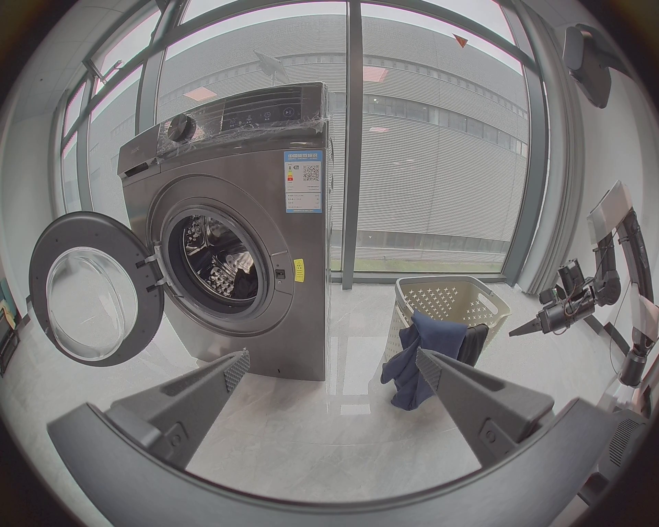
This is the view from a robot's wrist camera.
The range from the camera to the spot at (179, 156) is 26.5 cm.
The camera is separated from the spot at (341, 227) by 105.7 cm.
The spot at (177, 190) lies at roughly 30.8 cm from the camera.
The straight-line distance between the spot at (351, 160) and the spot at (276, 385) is 104.5 cm.
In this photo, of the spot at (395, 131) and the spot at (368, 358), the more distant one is the spot at (395, 131).
